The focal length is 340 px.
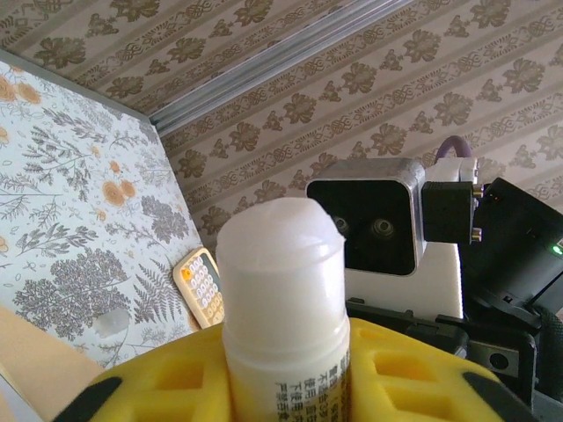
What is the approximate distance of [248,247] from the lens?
0.055 meters

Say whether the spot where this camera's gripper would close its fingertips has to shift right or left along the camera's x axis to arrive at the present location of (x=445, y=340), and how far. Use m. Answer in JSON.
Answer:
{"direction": "right", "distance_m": 0.056}

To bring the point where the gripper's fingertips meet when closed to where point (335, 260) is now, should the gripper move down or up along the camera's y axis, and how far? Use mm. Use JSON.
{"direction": "up", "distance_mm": 26}

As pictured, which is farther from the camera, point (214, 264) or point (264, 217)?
point (214, 264)

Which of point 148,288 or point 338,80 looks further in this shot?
point 338,80

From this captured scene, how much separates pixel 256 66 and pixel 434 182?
0.677m

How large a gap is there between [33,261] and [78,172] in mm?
154

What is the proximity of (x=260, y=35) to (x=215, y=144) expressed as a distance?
245 mm

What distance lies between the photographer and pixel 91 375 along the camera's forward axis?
309 mm

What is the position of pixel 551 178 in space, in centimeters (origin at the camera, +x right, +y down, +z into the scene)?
(49.9, -6.3, 63.5)

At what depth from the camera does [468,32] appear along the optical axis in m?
0.663

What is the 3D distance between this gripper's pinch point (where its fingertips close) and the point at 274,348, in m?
0.040

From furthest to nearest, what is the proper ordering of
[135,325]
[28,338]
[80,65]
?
[80,65] → [135,325] → [28,338]

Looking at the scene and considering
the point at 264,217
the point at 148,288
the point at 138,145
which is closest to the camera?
the point at 264,217

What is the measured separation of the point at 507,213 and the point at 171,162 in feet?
2.391

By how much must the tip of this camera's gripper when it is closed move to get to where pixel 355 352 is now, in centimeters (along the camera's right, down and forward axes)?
(1.3, -0.5, -2.2)

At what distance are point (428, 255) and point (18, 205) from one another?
0.396 metres

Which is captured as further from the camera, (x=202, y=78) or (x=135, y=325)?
(x=202, y=78)

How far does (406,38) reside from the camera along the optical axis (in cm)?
68.5

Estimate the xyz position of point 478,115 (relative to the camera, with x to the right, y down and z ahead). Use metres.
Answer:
(0.376, -0.187, 0.660)

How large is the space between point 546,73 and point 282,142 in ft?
1.699

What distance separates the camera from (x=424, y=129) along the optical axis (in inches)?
26.76

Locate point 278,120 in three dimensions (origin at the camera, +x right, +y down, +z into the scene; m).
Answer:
(-0.013, -0.197, 0.739)

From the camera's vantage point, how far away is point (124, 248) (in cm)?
47.5

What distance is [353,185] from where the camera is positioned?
0.409 feet

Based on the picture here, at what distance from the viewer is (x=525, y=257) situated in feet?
0.573

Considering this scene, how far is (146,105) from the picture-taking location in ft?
2.372
